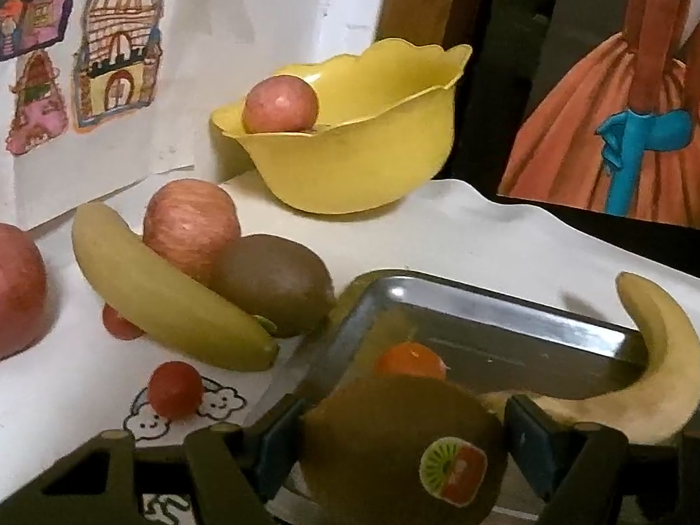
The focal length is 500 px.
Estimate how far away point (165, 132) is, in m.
0.339
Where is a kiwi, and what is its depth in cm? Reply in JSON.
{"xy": [267, 276], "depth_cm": 23.7}
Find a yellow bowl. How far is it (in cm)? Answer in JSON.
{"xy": [380, 138], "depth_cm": 33.3}
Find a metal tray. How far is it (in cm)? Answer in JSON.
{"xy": [496, 343], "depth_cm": 30.0}
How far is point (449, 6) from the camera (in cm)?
49.0
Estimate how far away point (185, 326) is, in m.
0.210
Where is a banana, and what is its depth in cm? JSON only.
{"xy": [166, 303], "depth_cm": 20.6}
